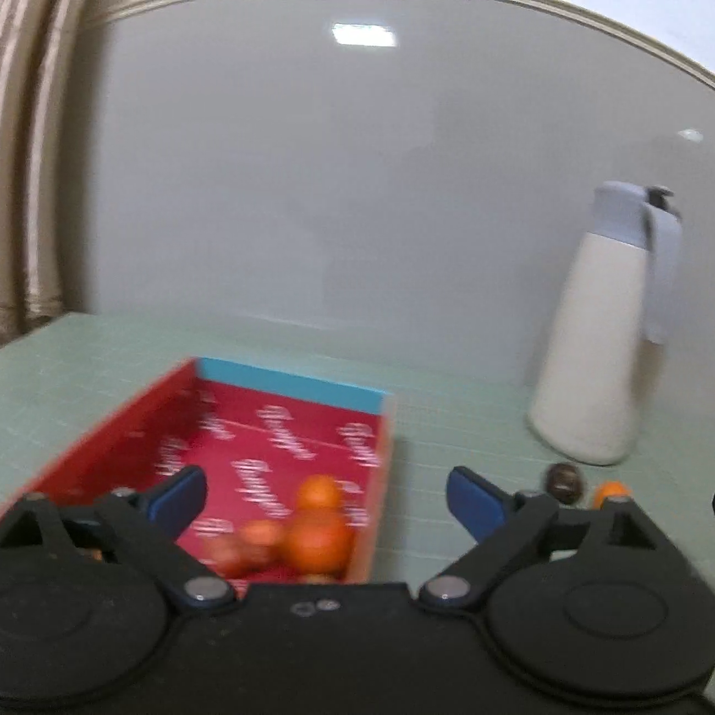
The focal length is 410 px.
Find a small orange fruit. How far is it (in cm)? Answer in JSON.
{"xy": [319, 493], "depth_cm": 23.4}
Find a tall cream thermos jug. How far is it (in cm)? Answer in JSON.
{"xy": [615, 303], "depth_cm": 27.9}
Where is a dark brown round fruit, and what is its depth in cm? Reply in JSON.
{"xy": [564, 482], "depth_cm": 27.8}
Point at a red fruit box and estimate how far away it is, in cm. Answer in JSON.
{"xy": [258, 430], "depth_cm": 33.7}
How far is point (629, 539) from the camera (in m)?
0.074
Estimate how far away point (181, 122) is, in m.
0.479
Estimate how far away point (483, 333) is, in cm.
50.7
